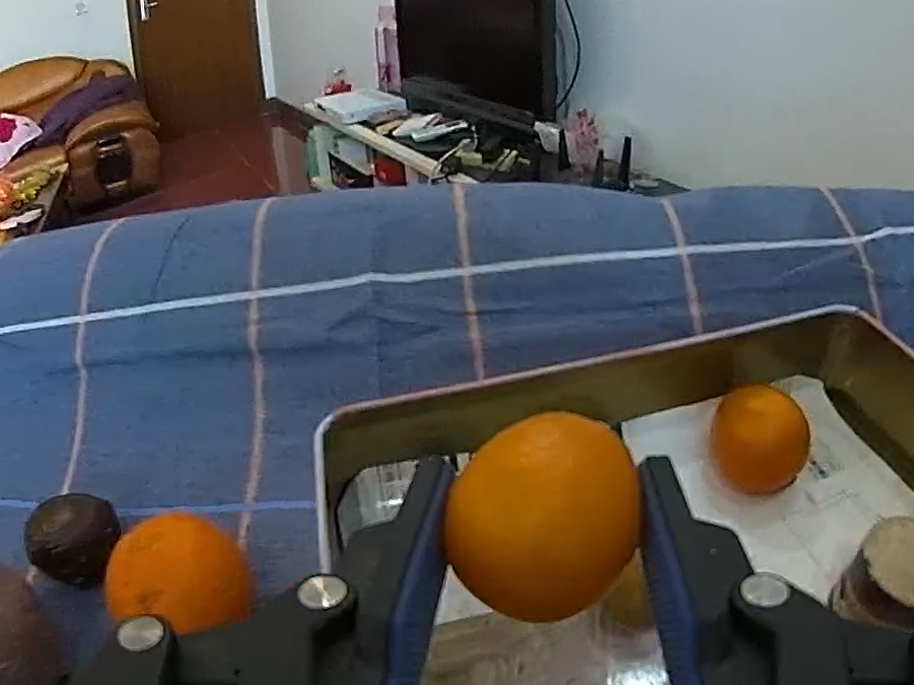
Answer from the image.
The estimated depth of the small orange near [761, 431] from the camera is 7.5 inches.
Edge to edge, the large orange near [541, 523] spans 1.3 inches.
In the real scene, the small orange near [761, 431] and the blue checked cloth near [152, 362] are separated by 9.4 inches, point to point.
